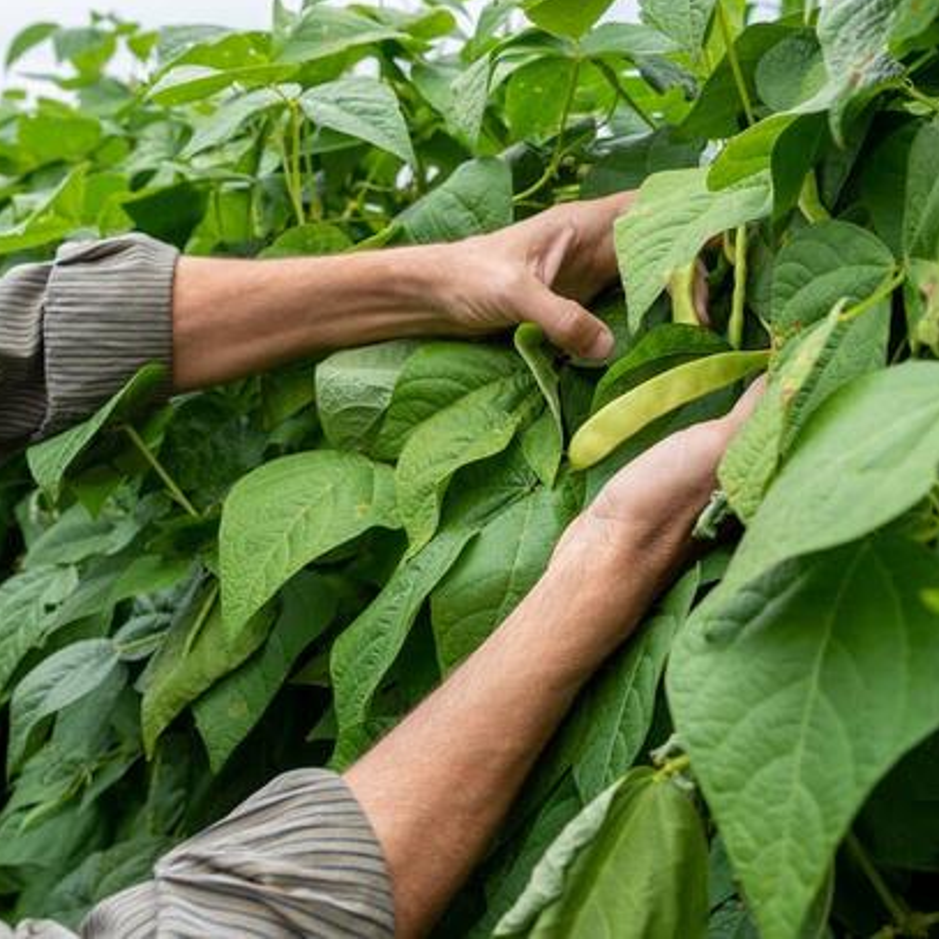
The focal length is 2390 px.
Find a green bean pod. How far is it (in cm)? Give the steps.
Position in the image: (658, 400)
Edges: (571, 448), (767, 349)
Span in the image = √((767 − 571)² + (448 − 349)²) = 220 px
Actual span ≈ 13.6 cm
Depth = focal length × actual span ÷ span in the image = 2390 × 13.6 ÷ 220 = 147.7 cm
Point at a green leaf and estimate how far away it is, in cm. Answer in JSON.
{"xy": [859, 464], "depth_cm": 113.1}
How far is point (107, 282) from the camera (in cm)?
188.7
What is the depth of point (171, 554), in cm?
184.8
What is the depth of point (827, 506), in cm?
112.4
